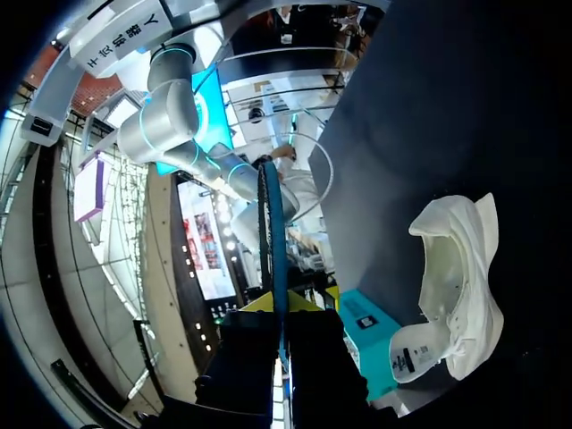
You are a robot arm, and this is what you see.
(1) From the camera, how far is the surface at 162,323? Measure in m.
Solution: 4.478 m
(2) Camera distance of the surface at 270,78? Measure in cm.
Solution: 148.8 cm
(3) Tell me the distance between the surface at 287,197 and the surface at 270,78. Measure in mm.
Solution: 1692 mm
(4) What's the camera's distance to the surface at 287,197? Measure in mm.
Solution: 460 mm
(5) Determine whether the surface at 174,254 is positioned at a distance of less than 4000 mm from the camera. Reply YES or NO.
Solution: NO
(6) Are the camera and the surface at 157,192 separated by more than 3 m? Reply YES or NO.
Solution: YES
